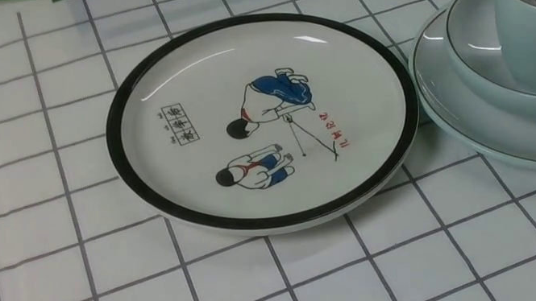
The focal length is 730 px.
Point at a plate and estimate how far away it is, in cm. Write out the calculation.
Position in the image: (262, 119)
Opposite edges: (107, 124), (416, 124)
Size in pixels = 416 - 107 = 309 px
Actual size: about 18.7 cm
Depth = focal length * actual size / size in pixels = 730 * 18.7 / 309 = 44.2 cm
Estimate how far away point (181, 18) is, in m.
0.54
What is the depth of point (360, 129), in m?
0.46
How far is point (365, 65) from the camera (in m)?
0.48
